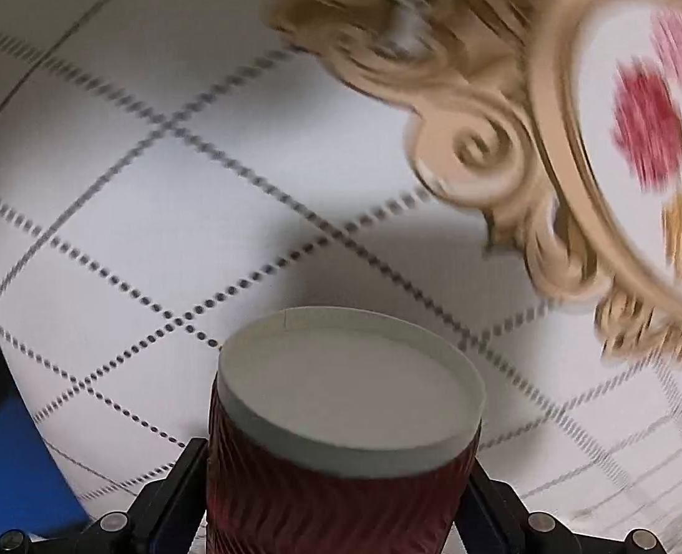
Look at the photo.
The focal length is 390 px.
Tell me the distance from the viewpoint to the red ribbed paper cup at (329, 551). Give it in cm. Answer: 5.9 centimeters
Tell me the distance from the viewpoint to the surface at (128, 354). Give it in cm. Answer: 11.7 centimeters
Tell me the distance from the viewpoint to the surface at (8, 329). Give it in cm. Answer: 11.0 centimeters
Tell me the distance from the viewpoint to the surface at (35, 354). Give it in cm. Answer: 11.4 centimeters
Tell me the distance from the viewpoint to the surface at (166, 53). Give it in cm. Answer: 8.6 centimeters
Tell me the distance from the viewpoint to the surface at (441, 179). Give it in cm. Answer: 10.2 centimeters
